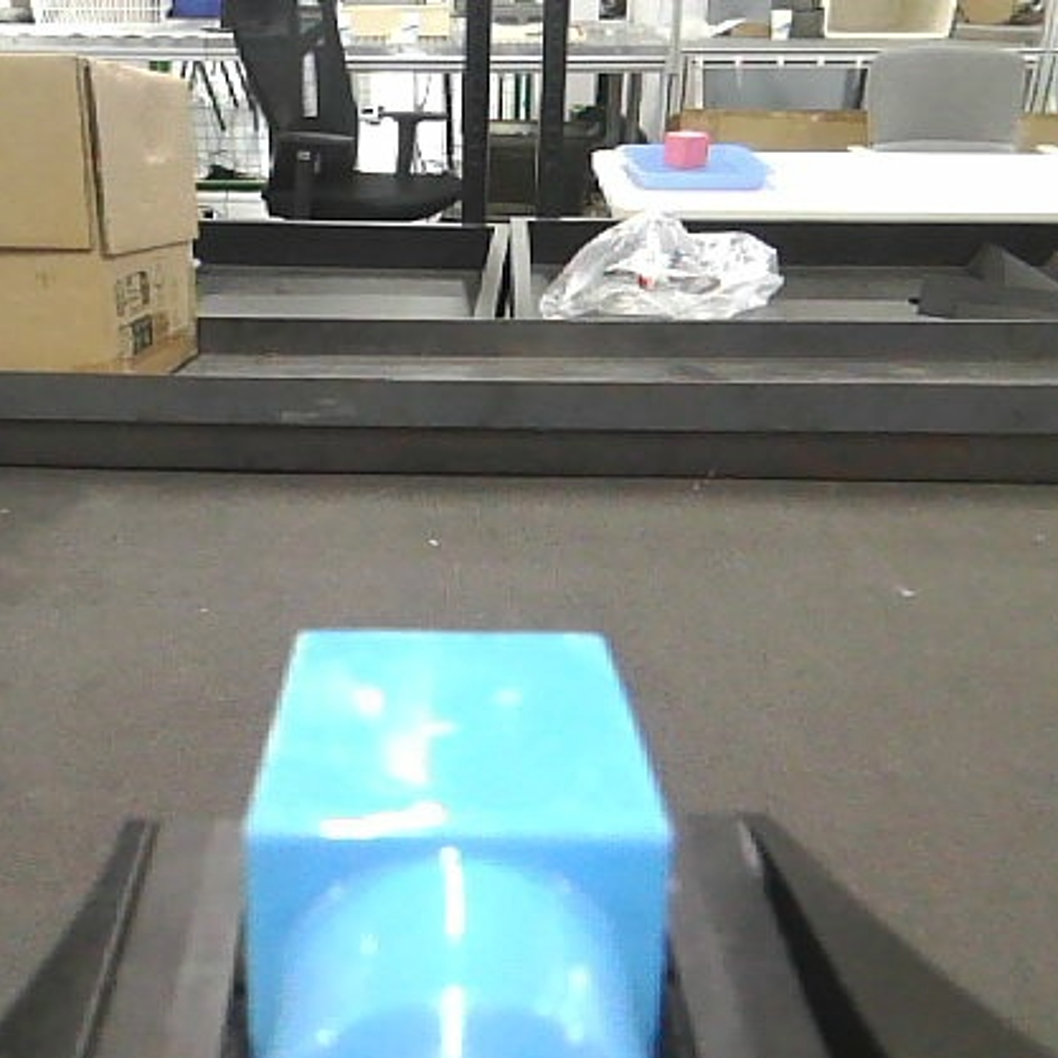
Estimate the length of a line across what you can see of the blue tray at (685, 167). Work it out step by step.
Real span ≈ 23.0 cm
Opposite edges: (625, 167), (767, 167)
Apparent span = 767 - 625 = 142 px
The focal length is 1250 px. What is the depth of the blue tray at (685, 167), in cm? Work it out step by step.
Distance = focal length * real span / apparent span = 1250 * 23.0 / 142 = 202.5 cm
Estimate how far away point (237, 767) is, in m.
0.62
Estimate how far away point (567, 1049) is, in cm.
7.6
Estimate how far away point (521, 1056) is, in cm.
7.5
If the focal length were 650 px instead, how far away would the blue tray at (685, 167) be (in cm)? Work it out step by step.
Distance = focal length * real span / apparent span = 650 * 23.0 / 142 = 105.3 cm
